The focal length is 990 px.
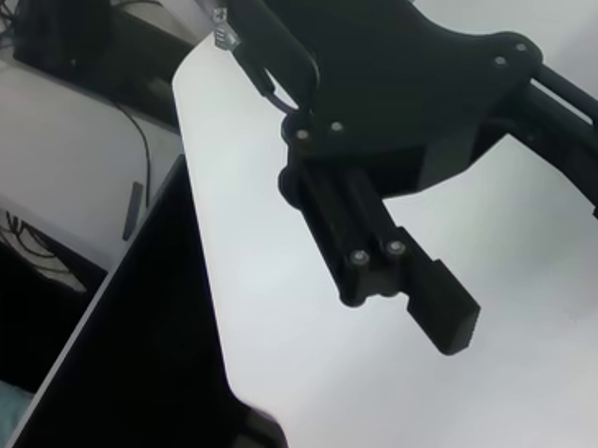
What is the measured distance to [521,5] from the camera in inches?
19.80

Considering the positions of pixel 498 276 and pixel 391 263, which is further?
pixel 498 276

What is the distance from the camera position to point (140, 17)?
1.849 m

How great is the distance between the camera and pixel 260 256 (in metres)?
0.537

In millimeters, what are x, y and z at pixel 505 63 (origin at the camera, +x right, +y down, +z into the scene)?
(57, -44, 268)

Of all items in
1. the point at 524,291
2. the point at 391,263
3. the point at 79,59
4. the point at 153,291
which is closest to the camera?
the point at 391,263

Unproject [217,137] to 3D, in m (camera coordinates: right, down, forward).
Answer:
(-0.054, -0.058, 0.665)

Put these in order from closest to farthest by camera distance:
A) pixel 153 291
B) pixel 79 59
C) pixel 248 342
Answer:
pixel 248 342 → pixel 153 291 → pixel 79 59

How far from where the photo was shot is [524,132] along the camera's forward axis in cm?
27.7

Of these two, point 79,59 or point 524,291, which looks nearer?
point 524,291

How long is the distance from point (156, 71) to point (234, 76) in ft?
3.744

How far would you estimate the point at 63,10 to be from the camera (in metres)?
1.608

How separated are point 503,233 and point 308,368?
10.9cm

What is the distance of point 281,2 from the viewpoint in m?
0.284

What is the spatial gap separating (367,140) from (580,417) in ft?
0.458

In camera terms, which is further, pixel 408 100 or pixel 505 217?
pixel 505 217

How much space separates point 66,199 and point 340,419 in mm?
1544

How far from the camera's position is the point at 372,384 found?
0.415 m

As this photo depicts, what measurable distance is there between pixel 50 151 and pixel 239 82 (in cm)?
123.5

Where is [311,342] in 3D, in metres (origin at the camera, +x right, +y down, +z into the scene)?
(0.006, 0.054, 0.461)

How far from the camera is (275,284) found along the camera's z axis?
51.1cm

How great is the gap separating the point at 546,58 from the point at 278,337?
18.4 cm

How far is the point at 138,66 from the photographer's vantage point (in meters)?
1.806
